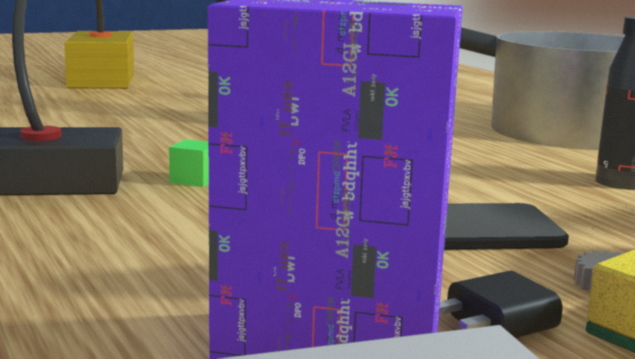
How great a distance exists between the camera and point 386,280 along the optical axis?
0.356 m

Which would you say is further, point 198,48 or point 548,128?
point 198,48

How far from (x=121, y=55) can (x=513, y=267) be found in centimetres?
66.8

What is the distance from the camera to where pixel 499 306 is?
41.3 cm

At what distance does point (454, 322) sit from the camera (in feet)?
1.440

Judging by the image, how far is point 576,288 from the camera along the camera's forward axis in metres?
0.488

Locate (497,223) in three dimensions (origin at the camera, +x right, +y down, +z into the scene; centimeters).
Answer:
(12.1, 2.9, 57.0)

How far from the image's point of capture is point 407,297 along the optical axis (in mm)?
356

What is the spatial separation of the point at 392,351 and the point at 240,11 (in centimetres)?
14.8

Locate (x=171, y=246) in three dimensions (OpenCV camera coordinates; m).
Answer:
(-0.092, 0.042, 0.532)

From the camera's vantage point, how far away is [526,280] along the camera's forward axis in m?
0.444

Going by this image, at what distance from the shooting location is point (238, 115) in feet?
1.149

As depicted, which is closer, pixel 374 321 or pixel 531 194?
pixel 374 321

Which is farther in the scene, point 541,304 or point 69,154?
point 69,154

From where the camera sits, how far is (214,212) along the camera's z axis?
364 millimetres

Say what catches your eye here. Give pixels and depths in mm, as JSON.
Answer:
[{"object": "block", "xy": [189, 163], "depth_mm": 657}, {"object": "plug", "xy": [503, 304], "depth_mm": 415}]

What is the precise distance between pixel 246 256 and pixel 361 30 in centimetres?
10.9

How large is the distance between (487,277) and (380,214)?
122mm
